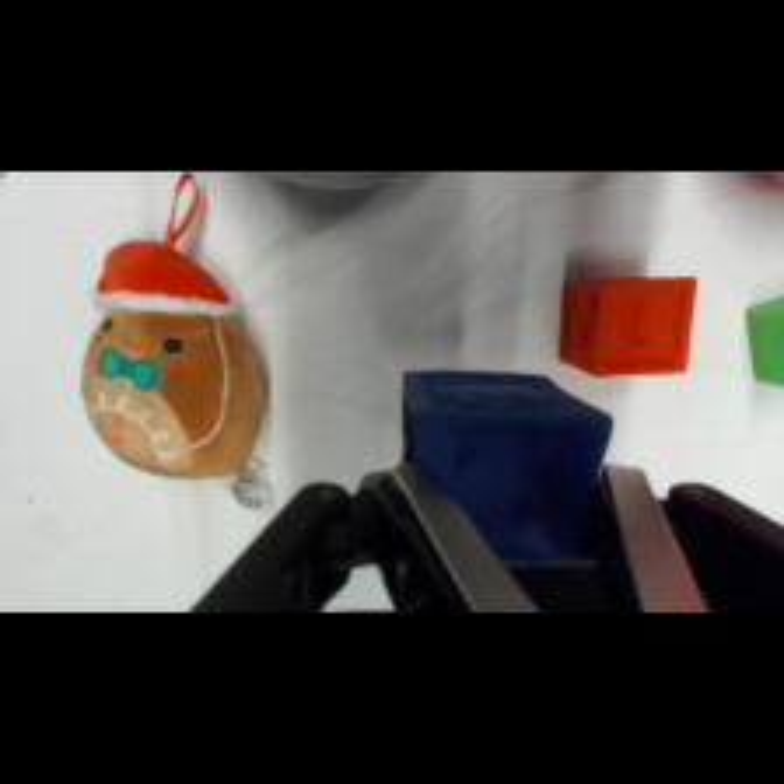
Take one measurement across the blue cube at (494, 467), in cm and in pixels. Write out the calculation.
True size ≈ 5.0 cm
Opposite edges: (416, 465), (598, 471)
Apparent size = √((598 − 416)² + (471 − 465)²) = 182 px
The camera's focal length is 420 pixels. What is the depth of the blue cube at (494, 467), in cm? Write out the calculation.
Depth = focal length × true size ÷ apparent size = 420 × 5.0 ÷ 182 = 11.5 cm
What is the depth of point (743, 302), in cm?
29.3
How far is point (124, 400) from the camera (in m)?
0.215
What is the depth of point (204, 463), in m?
0.228
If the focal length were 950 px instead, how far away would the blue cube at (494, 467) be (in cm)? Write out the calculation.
Depth = focal length × true size ÷ apparent size = 950 × 5.0 ÷ 182 = 26.1 cm
